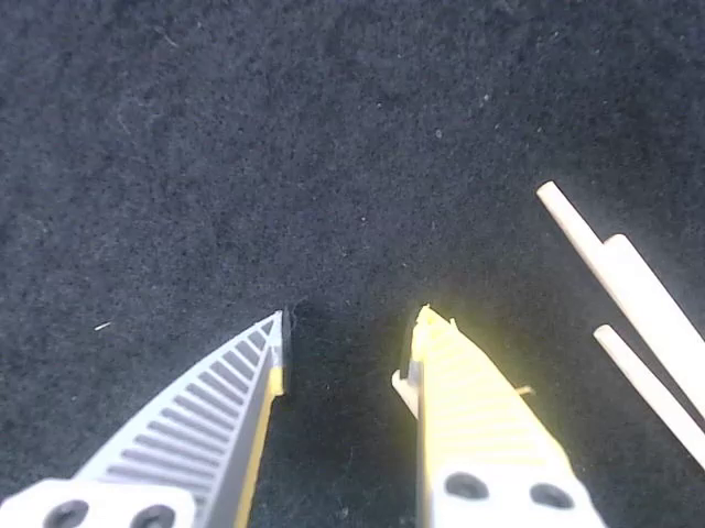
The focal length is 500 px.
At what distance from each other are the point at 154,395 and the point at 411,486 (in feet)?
0.226

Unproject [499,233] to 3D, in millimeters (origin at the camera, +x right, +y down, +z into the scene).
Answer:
(40, -6, 126)

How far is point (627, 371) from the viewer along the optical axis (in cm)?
13.0

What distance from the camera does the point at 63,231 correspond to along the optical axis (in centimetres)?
11.7

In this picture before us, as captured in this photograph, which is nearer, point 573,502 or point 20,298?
point 573,502

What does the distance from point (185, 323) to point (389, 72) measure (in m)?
0.078

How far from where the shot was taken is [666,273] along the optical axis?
0.130 metres

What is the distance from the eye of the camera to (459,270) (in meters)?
0.126

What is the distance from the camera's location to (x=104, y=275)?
118 millimetres

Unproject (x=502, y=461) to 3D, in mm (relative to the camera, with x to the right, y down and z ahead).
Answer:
(25, 31, 77)

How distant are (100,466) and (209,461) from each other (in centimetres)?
1.6

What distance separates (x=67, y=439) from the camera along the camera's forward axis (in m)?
0.122

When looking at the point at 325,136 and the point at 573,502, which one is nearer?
the point at 573,502

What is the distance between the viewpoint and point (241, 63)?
116 millimetres

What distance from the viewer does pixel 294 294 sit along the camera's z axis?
0.403 ft

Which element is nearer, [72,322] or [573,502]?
[573,502]

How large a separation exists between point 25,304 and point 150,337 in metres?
0.029

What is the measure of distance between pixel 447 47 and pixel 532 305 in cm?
6.7

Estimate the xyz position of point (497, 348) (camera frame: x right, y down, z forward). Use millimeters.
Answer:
(40, 23, 129)

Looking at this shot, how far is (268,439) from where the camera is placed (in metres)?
0.126
